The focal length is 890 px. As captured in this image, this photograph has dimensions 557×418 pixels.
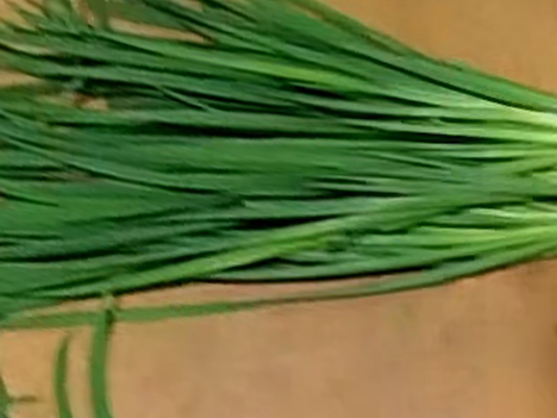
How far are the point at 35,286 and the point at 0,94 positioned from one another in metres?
0.15

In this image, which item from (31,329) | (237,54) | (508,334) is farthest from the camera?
(237,54)

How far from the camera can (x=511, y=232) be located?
40.3 cm

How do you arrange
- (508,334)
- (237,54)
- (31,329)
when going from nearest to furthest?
(508,334), (31,329), (237,54)

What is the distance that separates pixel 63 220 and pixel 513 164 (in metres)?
0.22

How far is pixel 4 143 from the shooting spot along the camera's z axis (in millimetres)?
498

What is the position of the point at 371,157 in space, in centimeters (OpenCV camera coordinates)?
(4.6, -2.5, 43.3)

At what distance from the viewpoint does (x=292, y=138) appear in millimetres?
450

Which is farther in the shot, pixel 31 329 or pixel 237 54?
pixel 237 54

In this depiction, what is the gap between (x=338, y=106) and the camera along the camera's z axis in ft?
1.51

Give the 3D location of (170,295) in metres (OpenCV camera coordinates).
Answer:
(-0.049, 0.041, 0.426)

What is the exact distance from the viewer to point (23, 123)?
20.01 inches

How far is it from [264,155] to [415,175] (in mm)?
76

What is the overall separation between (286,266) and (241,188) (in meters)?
0.05

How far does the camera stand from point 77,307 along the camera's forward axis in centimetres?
43.3

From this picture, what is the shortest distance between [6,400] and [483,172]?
238mm

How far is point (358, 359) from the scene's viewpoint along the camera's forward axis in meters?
0.39

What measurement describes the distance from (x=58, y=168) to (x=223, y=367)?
0.14 meters

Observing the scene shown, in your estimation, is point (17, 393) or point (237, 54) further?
point (237, 54)

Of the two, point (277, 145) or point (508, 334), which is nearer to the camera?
point (508, 334)

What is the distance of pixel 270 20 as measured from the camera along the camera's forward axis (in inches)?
21.39

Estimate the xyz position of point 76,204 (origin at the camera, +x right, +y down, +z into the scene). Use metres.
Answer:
(-0.095, -0.001, 0.458)

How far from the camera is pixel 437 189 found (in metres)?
0.41
